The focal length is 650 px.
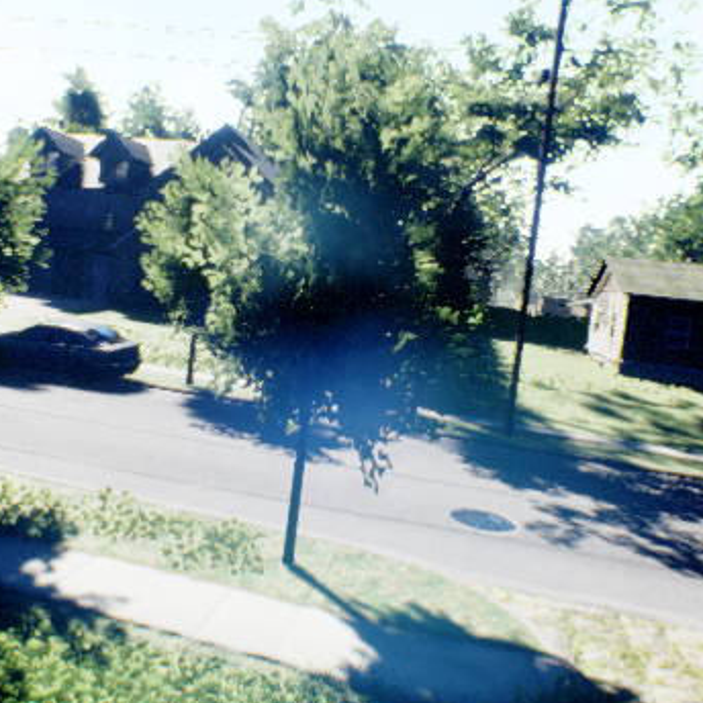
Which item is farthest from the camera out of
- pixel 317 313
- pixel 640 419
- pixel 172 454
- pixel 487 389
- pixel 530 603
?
pixel 487 389

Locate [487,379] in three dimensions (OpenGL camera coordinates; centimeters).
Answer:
(545, -104, -2725)

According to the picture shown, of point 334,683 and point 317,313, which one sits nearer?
point 334,683

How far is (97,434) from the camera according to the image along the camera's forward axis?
1367 cm

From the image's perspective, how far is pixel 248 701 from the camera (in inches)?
225

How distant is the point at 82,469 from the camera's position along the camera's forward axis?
11.4 metres

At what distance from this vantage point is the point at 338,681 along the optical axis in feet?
20.4

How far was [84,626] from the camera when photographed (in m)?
6.53

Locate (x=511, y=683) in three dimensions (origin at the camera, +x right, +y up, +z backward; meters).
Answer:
(1.52, -3.19, -6.67)

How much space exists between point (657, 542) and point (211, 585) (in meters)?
7.89

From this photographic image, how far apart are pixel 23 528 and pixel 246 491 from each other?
12.6 feet

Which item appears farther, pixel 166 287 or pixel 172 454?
pixel 166 287

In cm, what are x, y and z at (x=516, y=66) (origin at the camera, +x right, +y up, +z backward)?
(499, 879, -1986)

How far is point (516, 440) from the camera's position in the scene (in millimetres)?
18294

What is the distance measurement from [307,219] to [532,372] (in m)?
24.8

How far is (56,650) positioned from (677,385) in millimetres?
34950

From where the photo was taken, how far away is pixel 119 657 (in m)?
6.08

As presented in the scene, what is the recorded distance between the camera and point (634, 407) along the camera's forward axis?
81.6 feet

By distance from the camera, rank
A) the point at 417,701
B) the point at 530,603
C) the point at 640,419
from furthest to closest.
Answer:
the point at 640,419, the point at 530,603, the point at 417,701

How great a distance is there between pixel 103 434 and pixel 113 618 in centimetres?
765

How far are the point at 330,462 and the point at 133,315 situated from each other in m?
23.0

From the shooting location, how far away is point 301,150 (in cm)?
785

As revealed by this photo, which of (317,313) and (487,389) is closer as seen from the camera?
(317,313)
